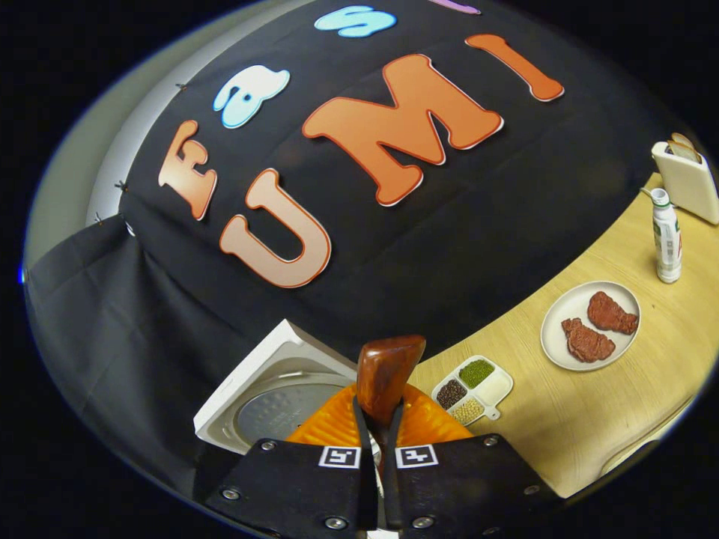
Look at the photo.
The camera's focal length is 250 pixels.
Prompt: Depth of point (351, 436) from the viewer? Use a full sentence.
Response: Point (351, 436) appears at a camera distance of 7.2 centimetres.

Prompt: Quick sanity check: point (265, 387) more than 30 centimetres out from the camera? Yes or no?
Response: no

Prompt: Camera-to-point (391, 307) range? Use a full sentence.
Response: In camera coordinates, point (391, 307) has a depth of 63.5 centimetres.

